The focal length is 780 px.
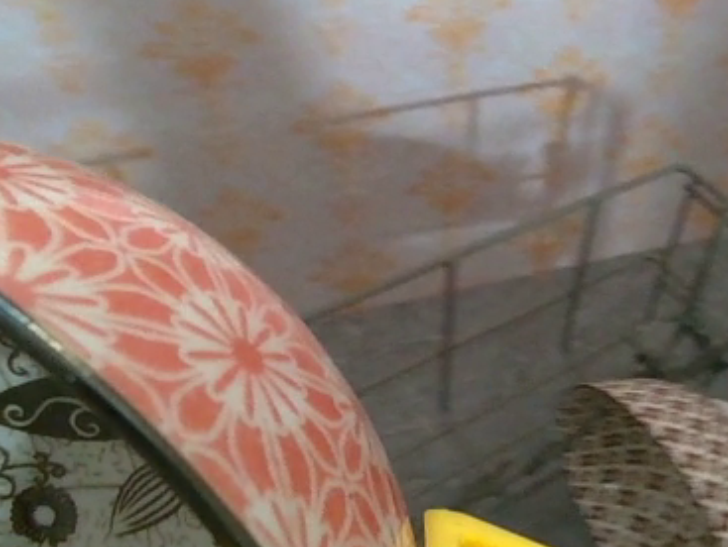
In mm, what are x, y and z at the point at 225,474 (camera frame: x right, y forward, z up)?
(-10, 55, -14)

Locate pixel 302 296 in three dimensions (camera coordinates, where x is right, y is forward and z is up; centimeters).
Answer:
(-4.3, 55.8, -1.6)

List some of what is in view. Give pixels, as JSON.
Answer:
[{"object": "brown patterned bowl", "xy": [671, 486]}]

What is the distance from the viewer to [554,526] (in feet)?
1.458

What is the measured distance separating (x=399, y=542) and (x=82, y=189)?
4.3 cm

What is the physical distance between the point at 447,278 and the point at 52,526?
0.458 m

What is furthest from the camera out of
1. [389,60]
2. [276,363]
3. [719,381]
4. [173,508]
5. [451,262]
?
[451,262]

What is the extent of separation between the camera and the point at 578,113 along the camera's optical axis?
502 millimetres

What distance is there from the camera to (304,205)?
50.2 centimetres

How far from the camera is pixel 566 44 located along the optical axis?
1.520ft

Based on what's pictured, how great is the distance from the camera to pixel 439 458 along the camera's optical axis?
18.88 inches

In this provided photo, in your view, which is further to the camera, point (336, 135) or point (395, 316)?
point (395, 316)

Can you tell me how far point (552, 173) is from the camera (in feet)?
1.747

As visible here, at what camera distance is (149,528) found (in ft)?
0.417

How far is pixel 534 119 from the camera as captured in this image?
498 mm

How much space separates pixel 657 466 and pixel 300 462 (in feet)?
1.237

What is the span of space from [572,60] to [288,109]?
0.584 feet

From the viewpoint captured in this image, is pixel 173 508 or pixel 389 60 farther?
pixel 389 60
